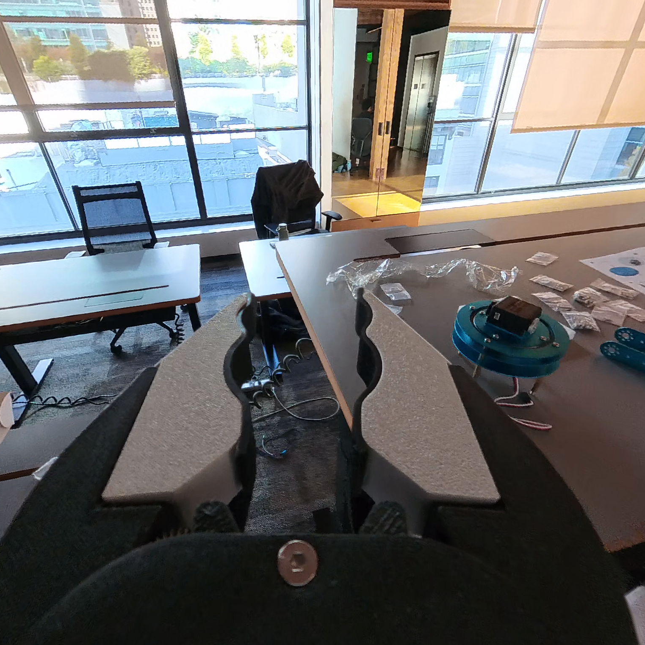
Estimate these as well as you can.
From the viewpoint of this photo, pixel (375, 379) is 9.1 centimetres away.
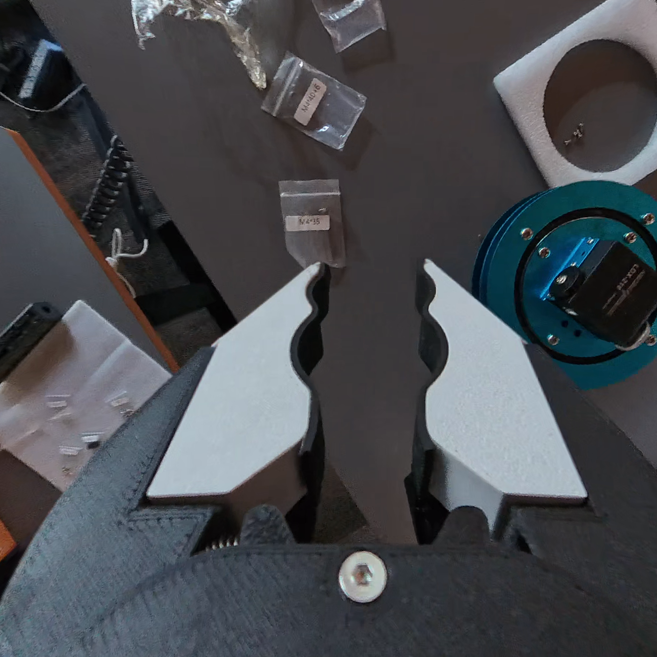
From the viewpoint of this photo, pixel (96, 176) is 140.1 centimetres away.
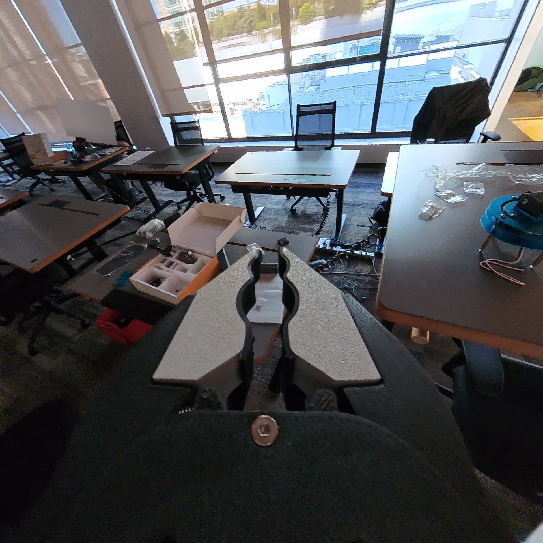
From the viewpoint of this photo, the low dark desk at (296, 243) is 126.8 centimetres away.
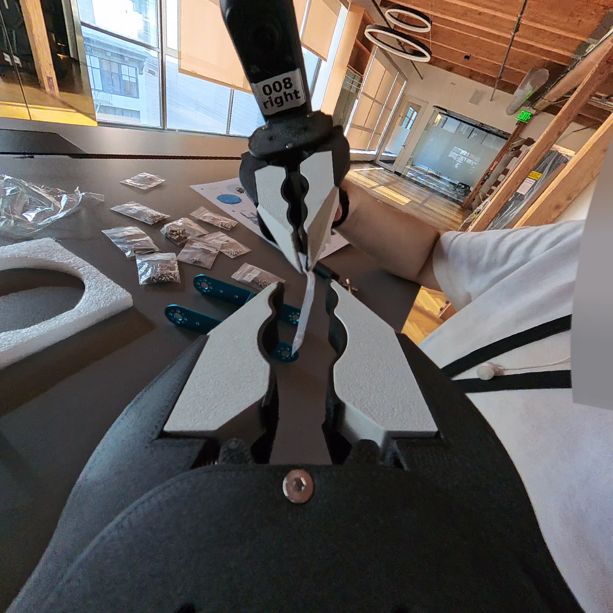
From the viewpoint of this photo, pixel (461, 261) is 37.2 centimetres away.
